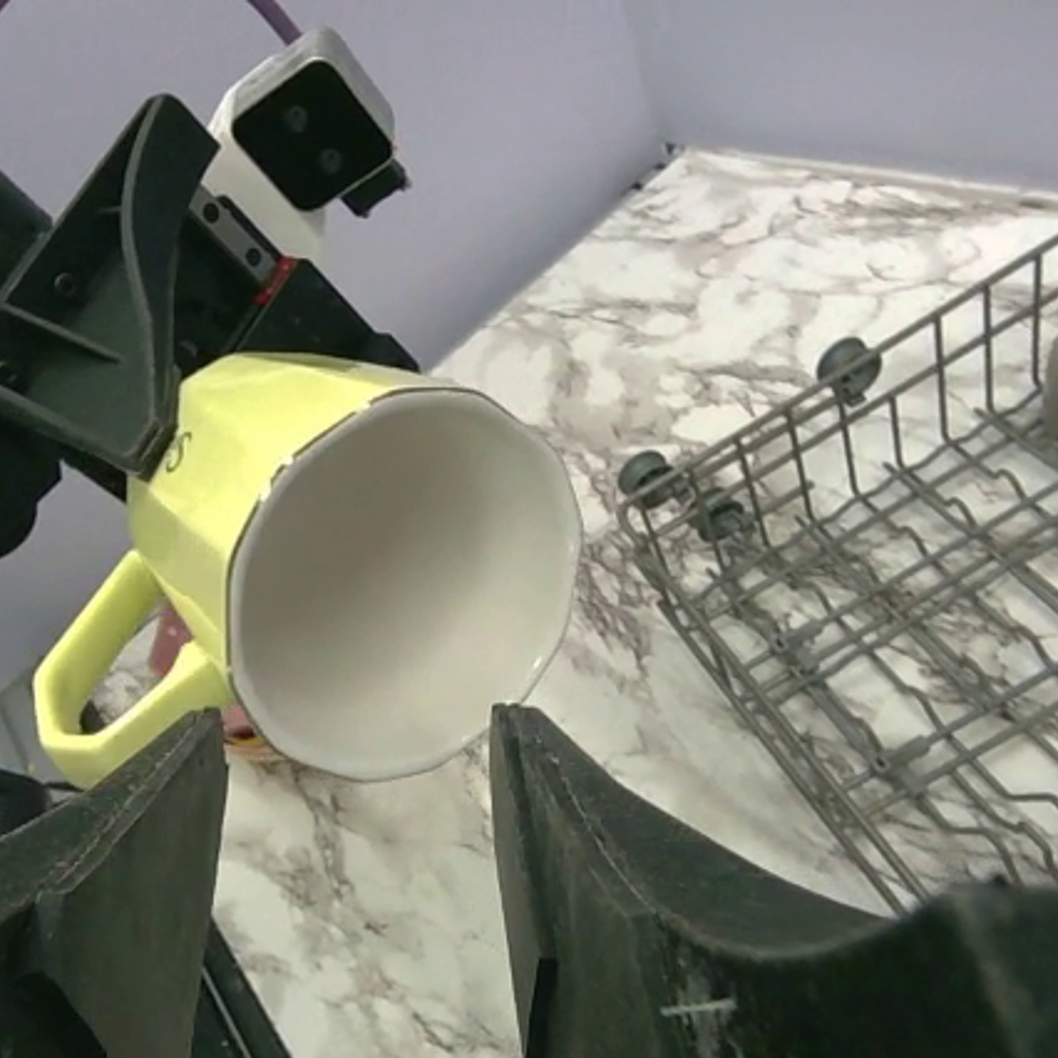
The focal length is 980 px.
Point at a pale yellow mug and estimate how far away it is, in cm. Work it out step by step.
Pixel: (356, 532)
Edges: (307, 358), (307, 766)
Apparent size = 766 - 358 = 408 px
Actual size ≈ 8.5 cm
Depth = focal length × actual size / apparent size = 980 × 8.5 / 408 = 20.4 cm
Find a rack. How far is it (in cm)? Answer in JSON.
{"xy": [930, 602], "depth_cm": 50.8}
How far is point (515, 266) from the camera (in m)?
0.901
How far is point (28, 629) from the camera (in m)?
0.822
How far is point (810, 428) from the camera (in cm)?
61.4
